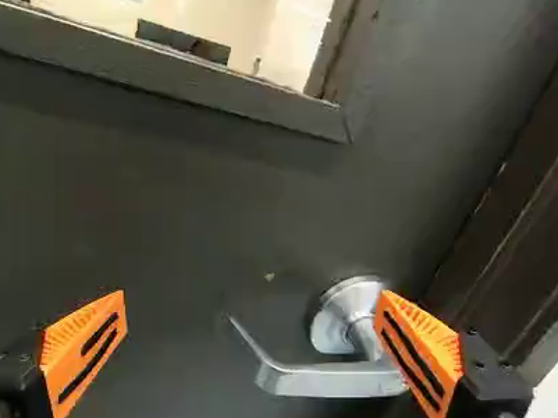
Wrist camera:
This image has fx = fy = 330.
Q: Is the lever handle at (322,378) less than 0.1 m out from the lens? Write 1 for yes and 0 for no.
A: 0
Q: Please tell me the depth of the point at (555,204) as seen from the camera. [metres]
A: Close to 0.240 m.
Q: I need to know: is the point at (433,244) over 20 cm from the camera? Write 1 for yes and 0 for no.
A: 1
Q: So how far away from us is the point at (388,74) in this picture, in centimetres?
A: The depth is 22.2 cm.
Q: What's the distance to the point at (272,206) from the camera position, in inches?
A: I'd say 9.3 in.
